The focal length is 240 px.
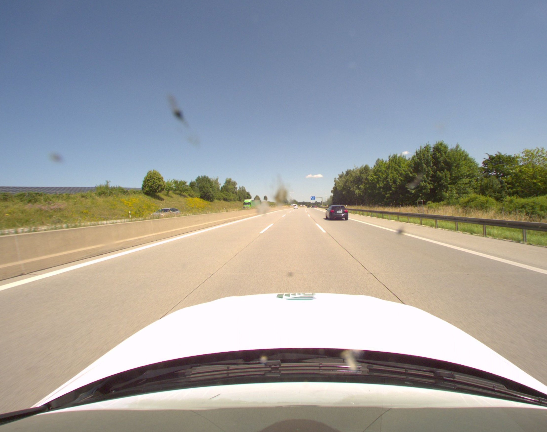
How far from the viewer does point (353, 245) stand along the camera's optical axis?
8.55 meters

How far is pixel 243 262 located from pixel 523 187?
175 feet

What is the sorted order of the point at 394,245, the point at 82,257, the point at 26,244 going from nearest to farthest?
the point at 26,244 → the point at 82,257 → the point at 394,245

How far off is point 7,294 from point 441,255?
969 centimetres

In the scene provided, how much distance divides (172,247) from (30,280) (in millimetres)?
3863

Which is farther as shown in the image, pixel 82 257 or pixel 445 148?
pixel 445 148

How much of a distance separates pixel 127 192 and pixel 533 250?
6354 centimetres

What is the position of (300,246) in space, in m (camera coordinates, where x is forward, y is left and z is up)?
(8.67, -1.01, -1.08)

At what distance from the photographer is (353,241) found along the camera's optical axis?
9.61m

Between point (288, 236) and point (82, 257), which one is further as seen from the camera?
point (288, 236)

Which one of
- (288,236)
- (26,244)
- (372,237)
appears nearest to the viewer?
(26,244)

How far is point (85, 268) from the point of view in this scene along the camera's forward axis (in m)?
6.49

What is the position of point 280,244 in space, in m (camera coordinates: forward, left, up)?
(9.27, -0.30, -1.07)

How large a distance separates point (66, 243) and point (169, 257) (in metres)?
2.62

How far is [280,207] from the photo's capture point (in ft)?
241

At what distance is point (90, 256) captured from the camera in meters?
7.76

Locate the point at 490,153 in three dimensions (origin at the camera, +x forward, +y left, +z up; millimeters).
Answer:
(39586, -39206, 11044)

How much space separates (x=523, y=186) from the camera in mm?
37119

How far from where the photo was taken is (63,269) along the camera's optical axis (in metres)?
6.45

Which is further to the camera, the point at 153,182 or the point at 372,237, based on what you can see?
the point at 153,182

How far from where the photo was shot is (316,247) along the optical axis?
836 cm

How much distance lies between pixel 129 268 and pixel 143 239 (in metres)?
4.24

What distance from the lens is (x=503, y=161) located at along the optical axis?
3932 cm
